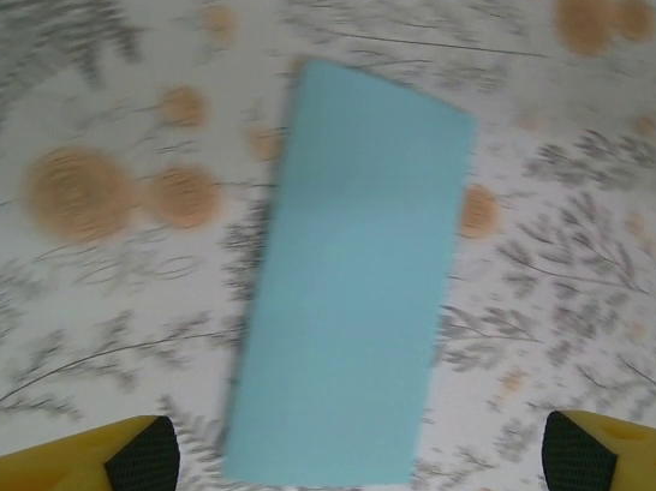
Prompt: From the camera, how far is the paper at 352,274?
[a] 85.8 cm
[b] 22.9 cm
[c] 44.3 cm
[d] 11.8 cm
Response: b

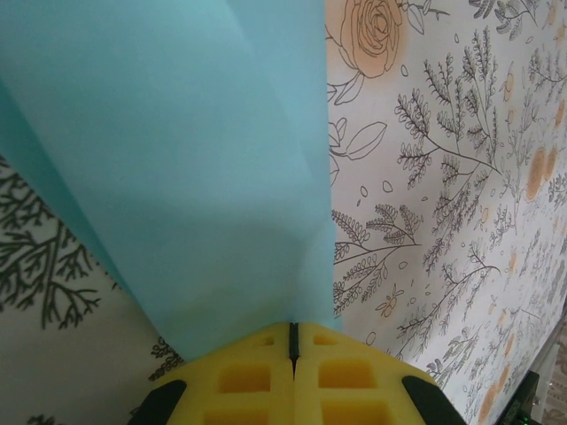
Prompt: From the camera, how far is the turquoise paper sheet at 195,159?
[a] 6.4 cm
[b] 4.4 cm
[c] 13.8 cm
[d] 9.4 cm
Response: a

